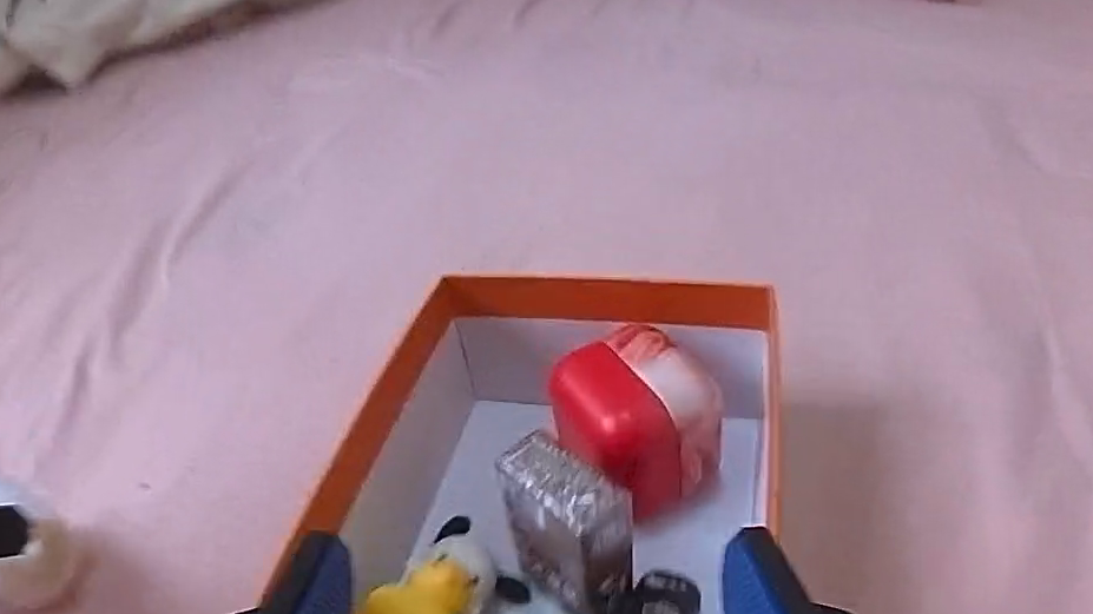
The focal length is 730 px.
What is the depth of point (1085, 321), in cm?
29.8
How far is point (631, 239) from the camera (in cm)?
38.9
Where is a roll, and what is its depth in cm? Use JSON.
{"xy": [48, 569], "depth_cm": 23.1}
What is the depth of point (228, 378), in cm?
33.6
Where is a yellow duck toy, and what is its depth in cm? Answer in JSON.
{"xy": [416, 603], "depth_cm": 19.5}
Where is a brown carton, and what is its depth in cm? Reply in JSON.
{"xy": [567, 527], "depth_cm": 19.5}
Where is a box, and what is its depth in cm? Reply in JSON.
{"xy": [360, 450], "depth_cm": 22.4}
